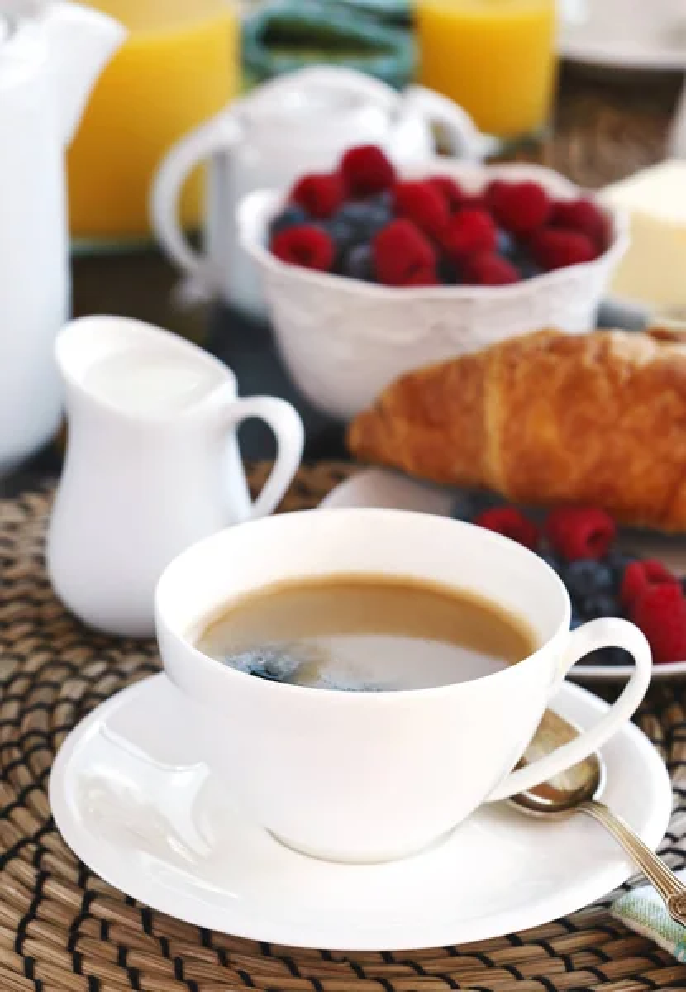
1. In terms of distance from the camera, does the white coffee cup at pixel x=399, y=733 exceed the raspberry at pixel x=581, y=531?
No.
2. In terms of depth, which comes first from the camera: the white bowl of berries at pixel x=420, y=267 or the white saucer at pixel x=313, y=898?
The white saucer is nearer.
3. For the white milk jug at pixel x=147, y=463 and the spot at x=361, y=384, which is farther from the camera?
The spot at x=361, y=384 is farther.
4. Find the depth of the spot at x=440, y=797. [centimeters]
The depth is 56.6 cm.
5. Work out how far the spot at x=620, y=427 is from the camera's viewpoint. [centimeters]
73.7 cm from the camera.
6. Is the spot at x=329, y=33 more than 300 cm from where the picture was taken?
No.
